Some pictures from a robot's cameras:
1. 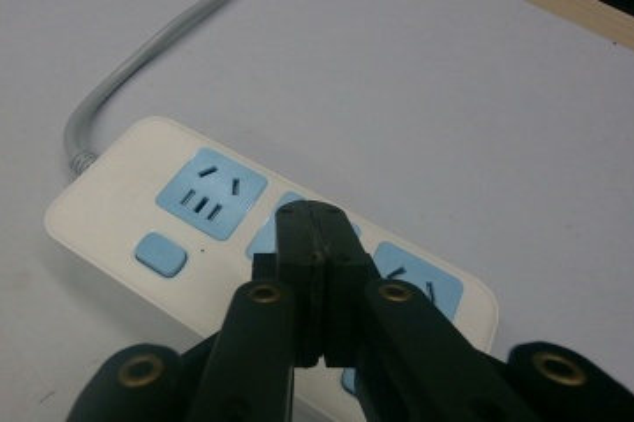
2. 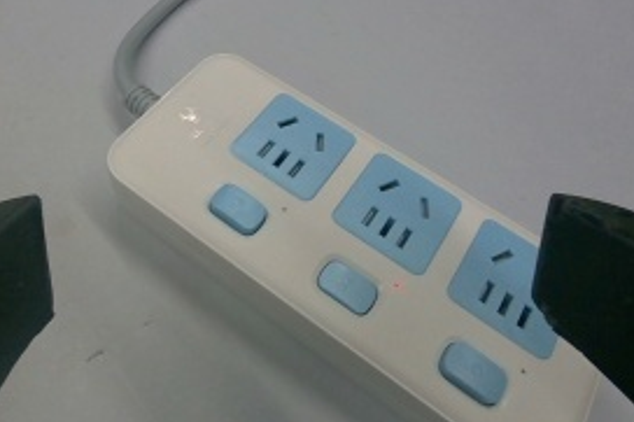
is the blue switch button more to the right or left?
Right.
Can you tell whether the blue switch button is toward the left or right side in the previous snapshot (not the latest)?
Left.
